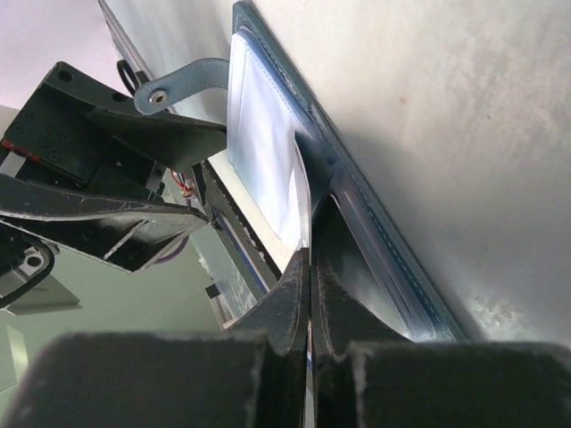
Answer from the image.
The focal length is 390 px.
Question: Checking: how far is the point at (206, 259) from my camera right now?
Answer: Roughly 78.5 cm

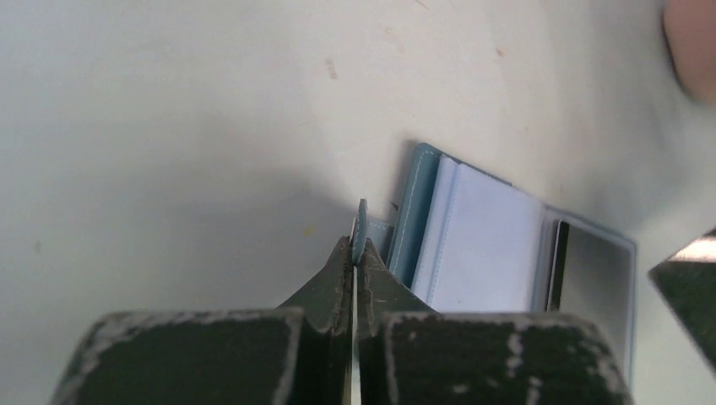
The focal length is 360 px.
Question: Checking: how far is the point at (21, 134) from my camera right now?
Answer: Roughly 11.9 cm

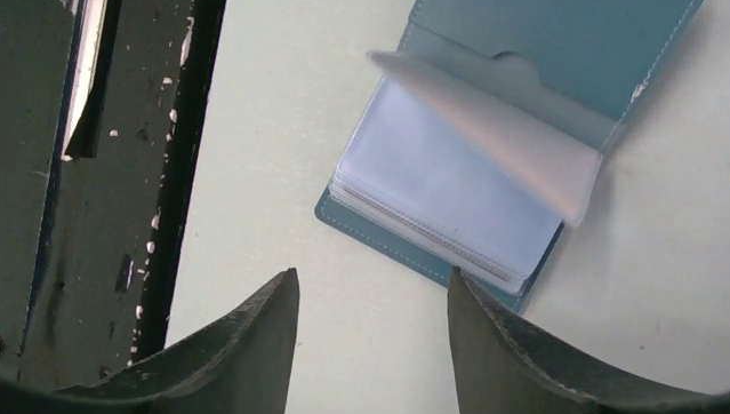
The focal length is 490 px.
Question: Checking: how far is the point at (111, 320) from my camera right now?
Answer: Roughly 25.0 cm

